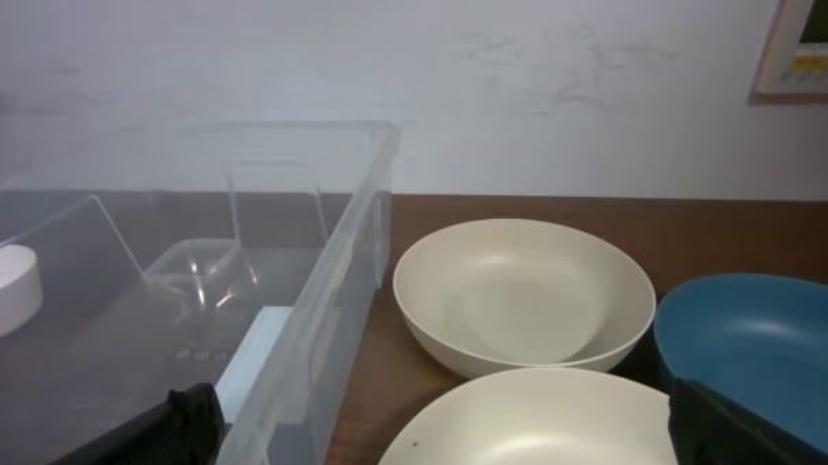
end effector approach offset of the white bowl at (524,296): 0.282 metres
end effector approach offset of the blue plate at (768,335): 0.212 metres
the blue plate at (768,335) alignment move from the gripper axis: 0.259 metres to the right and 0.135 metres down
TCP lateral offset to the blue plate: 0.259 metres to the right
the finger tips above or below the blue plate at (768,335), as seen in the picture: below
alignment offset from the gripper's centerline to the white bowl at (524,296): 0.082 metres to the right and 0.142 metres down
